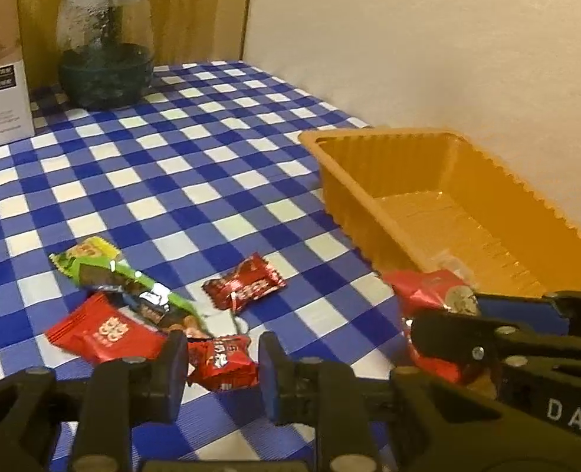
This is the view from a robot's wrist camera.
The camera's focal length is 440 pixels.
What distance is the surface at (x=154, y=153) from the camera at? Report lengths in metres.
Roughly 0.436 metres.
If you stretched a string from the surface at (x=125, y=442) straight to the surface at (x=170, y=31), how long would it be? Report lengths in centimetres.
Roughly 67.3 centimetres.
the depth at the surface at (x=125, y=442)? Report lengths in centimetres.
Roughly 6.4 centimetres.
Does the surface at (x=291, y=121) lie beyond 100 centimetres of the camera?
Nope.
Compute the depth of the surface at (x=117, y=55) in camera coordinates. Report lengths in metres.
Roughly 0.458 metres.
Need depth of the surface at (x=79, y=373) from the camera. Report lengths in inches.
Roughly 8.9 inches.
